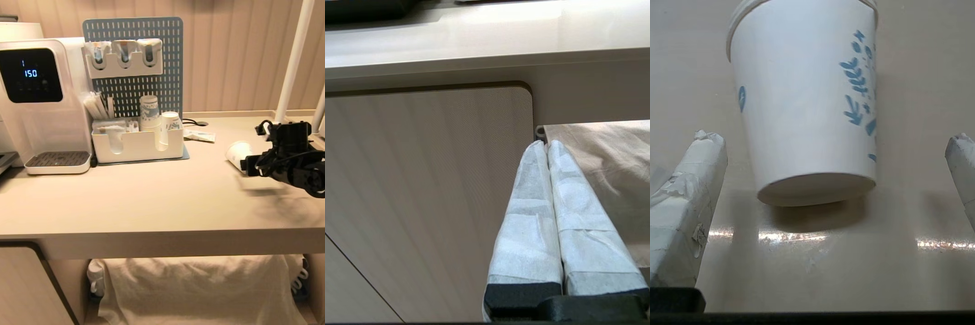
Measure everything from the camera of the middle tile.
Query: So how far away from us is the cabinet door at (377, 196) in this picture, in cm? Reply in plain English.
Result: Depth: 53 cm.
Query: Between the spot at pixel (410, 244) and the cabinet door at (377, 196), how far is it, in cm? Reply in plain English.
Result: Around 15 cm, point to point.
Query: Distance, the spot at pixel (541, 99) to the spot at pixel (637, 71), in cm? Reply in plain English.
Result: Around 12 cm, point to point.
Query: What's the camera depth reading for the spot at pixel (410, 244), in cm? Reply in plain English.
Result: About 62 cm.
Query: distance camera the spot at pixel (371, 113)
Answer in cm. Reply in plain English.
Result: That's 41 cm.
